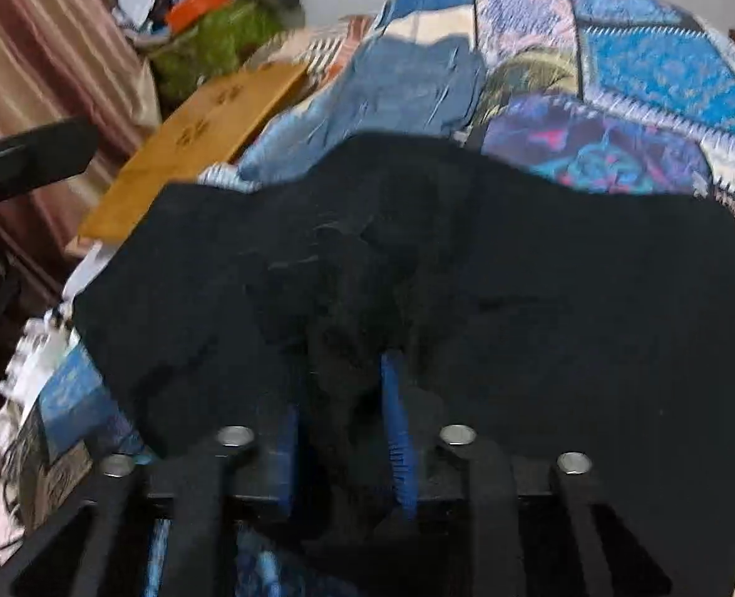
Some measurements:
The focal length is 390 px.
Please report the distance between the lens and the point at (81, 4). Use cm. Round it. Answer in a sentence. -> Relative to the camera, the point at (81, 4) sits at a depth of 91 centimetres.
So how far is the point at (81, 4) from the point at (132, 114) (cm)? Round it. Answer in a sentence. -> A straight line from the point at (81, 4) to the point at (132, 114) would be 61 centimetres long.
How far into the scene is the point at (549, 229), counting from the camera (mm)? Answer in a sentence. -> From where the picture was taken, the point at (549, 229) is about 154 millimetres away.
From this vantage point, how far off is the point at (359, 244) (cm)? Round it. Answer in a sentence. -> Measured from the camera, the point at (359, 244) is 17 centimetres away.
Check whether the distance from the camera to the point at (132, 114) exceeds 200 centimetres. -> no
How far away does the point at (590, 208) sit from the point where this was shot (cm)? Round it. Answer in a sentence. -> The point at (590, 208) has a depth from the camera of 15 centimetres.
